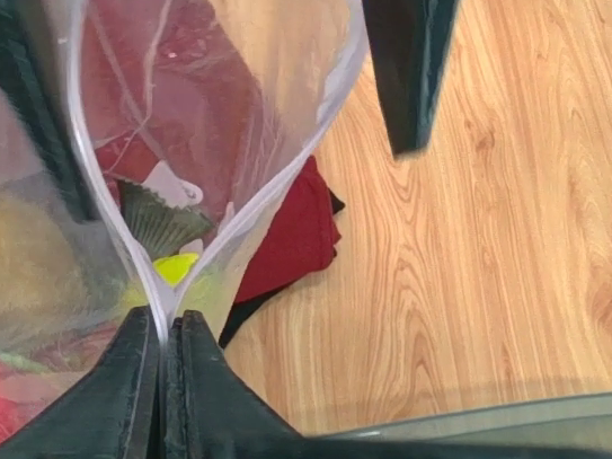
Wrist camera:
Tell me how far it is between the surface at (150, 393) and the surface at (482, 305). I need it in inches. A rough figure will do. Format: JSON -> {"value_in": 20}
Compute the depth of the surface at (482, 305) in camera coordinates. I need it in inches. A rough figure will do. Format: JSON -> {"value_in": 23}
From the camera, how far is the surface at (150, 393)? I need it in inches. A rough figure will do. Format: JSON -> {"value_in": 4}
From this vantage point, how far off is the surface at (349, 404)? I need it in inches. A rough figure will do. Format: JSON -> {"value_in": 20}
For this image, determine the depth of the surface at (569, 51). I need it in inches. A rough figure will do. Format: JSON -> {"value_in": 28}
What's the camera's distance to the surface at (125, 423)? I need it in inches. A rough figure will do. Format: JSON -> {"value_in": 3}
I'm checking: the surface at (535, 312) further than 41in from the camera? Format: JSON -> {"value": false}
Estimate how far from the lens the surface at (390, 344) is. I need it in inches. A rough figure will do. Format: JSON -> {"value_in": 21}
